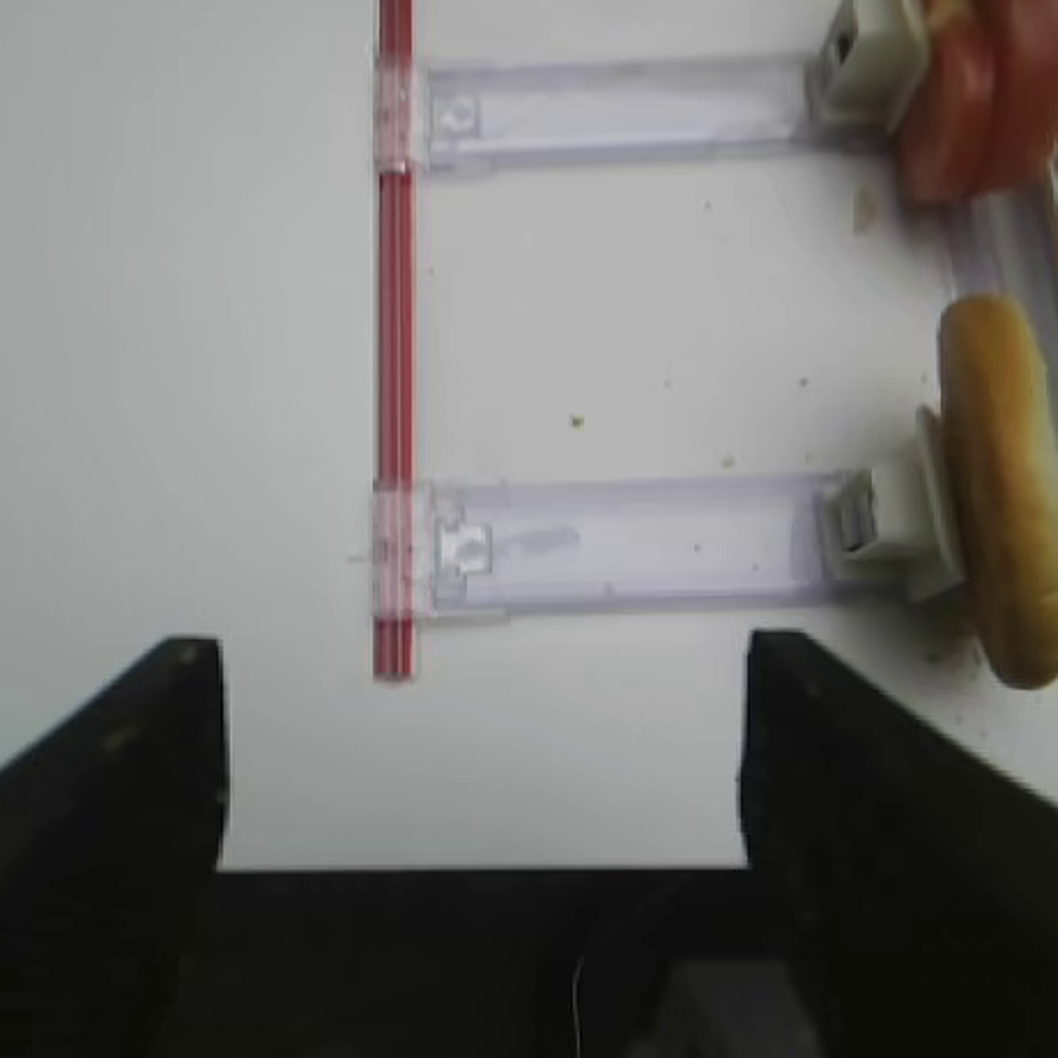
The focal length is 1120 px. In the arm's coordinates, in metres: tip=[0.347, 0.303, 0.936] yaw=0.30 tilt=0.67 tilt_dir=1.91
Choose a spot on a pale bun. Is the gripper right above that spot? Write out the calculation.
Pale bun: pixel (1013, 504)
Going straight down, the gripper lands at: (494, 760)
Error right in the picture: about 0.102 m
Error up in the picture: about 0.046 m
Picture right, in the arm's axes = (cos(yaw), sin(yaw)) = (cos(0.30), sin(0.30)) = (0.955, 0.296)
Picture up, in the arm's axes = (-sin(yaw), cos(yaw)) = (-0.296, 0.955)
Move = error right * picture right + error up * picture up = 0.102 * (0.955, 0.296) + 0.046 * (-0.296, 0.955) = (0.084, 0.074) m
Target = tip + move = (0.347, 0.303) + (0.084, 0.074) = (0.431, 0.377) m
Distance to move = sqrt(0.084^2 + 0.074^2) = 0.112 m
Lined up (within 0.02 m)? 0.112 >= 0.02, so no
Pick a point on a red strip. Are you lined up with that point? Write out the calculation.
Red strip: pixel (394, 185)
Going straight down, the gripper lands at: (494, 760)
Error right in the picture: about -0.029 m
Error up in the picture: about 0.170 m
Picture right, in the arm's axes = (cos(yaw), sin(yaw)) = (cos(0.30), sin(0.30)) = (0.955, 0.296)
Picture up, in the arm's axes = (-sin(yaw), cos(yaw)) = (-0.296, 0.955)
Move = error right * picture right + error up * picture up = -0.029 * (0.955, 0.296) + 0.170 * (-0.296, 0.955) = (-0.078, 0.154) m
Target = tip + move = (0.347, 0.303) + (-0.078, 0.154) = (0.269, 0.457) m
Distance to move = sqrt((-0.078)^2 + 0.154^2) = 0.173 m
Lined up (within 0.02 m)? 0.173 >= 0.02, so no
